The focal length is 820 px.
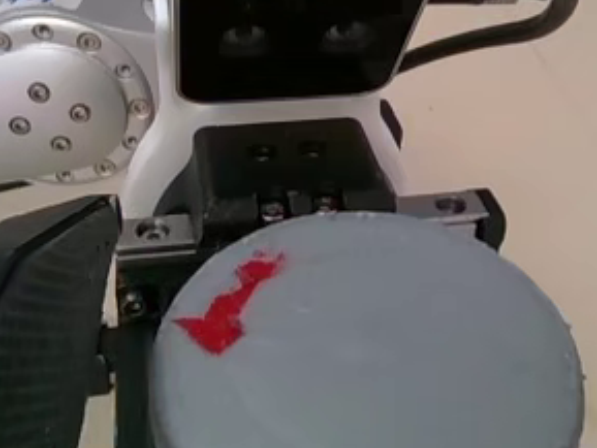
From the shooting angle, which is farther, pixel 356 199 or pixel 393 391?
pixel 356 199

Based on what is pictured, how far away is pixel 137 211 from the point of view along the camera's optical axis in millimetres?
186

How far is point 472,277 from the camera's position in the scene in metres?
0.090

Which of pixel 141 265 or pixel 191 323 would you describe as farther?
pixel 141 265

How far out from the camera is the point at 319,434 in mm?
75

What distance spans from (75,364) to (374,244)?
35 millimetres

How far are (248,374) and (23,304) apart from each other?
0.071 ft

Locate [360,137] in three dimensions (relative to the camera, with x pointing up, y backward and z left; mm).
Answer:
(19, -171, -13)

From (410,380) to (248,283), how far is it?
0.021 metres

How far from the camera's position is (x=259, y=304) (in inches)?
3.43

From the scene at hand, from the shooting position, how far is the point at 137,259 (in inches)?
5.99

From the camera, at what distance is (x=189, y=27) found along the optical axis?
13.4cm

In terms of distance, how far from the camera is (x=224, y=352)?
0.083m

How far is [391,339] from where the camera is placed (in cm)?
8.3

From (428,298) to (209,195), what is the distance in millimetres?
73

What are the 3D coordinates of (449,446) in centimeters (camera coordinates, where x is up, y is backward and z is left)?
(-2.0, -7.4, -1.3)

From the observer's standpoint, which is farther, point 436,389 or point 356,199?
point 356,199

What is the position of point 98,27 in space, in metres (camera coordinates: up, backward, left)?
(0.051, -0.211, 0.052)

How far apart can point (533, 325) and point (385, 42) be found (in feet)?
0.256

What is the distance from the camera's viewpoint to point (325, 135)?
170 mm

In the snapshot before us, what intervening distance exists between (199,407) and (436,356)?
0.92 inches
